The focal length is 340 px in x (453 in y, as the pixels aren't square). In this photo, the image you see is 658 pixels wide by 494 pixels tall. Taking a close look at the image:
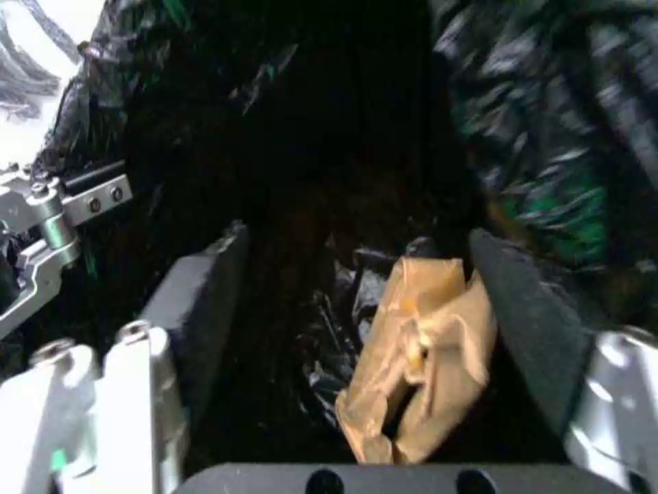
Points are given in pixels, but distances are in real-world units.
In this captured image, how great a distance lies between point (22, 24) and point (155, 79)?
303 millimetres

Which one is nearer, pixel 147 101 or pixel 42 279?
pixel 42 279

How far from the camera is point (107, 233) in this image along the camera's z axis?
0.173 meters

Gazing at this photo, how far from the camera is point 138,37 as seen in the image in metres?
0.159

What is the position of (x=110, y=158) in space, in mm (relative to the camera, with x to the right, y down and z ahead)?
(-111, -34, 167)

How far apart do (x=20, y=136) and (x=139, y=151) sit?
0.309m

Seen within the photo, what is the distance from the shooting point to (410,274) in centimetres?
20.6

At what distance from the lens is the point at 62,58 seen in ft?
1.204

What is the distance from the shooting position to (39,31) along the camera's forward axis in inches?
13.84

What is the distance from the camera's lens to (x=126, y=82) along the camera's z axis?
16.3 centimetres

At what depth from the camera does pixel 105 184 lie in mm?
157

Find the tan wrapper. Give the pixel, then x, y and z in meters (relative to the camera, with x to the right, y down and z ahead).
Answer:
[418,347], at (0.053, 0.044, 0.197)

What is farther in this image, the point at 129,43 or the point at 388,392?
the point at 388,392

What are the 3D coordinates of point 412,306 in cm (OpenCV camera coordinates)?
(5.1, 2.7, 20.6)

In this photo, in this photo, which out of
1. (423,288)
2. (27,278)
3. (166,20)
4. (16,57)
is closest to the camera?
(27,278)

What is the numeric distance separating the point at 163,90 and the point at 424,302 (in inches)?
6.83

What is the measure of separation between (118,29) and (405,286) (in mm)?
180

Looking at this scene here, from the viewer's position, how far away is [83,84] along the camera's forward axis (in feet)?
0.490
